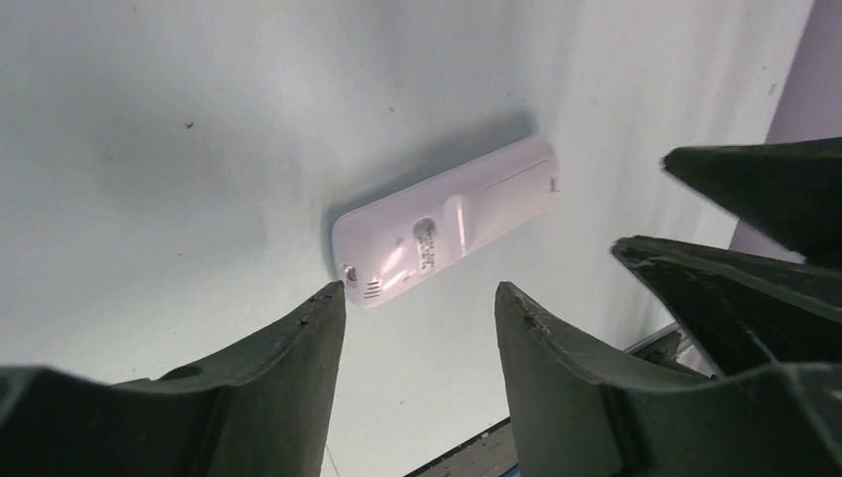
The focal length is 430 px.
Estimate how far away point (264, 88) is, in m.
0.147
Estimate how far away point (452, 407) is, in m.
0.281
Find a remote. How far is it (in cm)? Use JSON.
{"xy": [447, 224], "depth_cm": 19.5}
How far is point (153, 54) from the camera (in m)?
0.124
